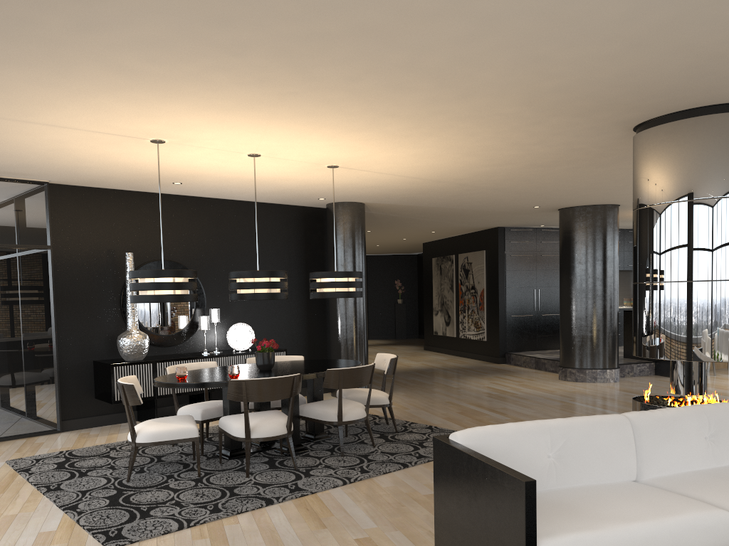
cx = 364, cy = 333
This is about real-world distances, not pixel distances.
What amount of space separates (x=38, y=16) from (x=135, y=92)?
1077 mm

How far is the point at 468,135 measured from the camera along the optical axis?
5.18 metres

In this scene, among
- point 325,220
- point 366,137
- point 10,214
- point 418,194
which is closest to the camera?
point 366,137

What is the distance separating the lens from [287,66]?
354 cm

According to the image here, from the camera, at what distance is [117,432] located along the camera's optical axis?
6.88 metres

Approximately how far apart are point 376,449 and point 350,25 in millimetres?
3755

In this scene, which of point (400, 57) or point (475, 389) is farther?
point (475, 389)

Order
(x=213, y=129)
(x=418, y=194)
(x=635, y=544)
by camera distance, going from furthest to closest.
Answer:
(x=418, y=194) > (x=213, y=129) > (x=635, y=544)

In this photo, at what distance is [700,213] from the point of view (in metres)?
4.55

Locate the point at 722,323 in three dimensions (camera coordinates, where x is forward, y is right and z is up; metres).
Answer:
(4.53, 2.59, 0.07)

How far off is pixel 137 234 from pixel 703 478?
6.45 m

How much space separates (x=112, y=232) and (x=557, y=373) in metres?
7.52

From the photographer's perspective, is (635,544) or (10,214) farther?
(10,214)

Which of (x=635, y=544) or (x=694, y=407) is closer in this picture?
(x=635, y=544)

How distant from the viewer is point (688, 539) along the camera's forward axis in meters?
2.50

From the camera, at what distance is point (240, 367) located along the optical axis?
6098mm

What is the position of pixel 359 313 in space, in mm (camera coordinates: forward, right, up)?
(8823, -65, 281)

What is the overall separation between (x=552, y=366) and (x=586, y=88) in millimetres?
7662

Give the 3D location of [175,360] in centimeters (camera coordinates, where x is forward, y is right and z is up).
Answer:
(718, -216, -31)

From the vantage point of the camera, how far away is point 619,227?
42.9 feet

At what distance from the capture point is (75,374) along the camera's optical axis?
7051 millimetres

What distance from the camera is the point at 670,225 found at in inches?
185

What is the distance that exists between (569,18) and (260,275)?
3298mm
